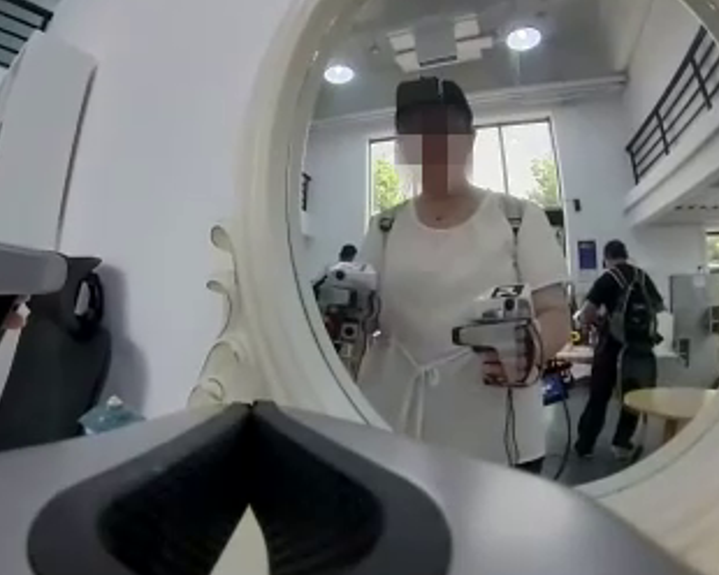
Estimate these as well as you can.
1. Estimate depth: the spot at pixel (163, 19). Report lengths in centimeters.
About 64.0 centimeters
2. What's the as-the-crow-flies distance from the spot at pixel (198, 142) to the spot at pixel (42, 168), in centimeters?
About 75.2 centimeters
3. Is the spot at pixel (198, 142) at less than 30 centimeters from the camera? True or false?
False
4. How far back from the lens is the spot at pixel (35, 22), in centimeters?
About 190.4 centimeters
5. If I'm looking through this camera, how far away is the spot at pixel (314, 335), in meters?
About 0.331 meters
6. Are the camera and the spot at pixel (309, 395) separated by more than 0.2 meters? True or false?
True
